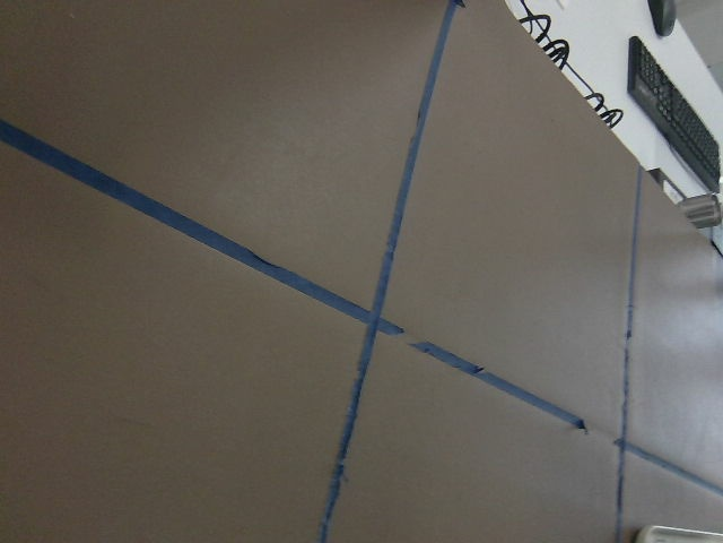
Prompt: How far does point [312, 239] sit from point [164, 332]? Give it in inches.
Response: 5.0 inches

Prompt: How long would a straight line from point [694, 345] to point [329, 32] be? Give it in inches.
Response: 34.8 inches

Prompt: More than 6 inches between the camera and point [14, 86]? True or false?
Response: True

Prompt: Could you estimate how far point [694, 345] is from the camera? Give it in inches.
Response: 37.3 inches

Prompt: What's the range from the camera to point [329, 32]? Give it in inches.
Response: 16.2 inches

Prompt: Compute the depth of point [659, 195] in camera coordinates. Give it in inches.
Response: 35.4 inches

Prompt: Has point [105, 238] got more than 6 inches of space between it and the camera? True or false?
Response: True

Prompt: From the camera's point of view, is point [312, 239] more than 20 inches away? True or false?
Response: False

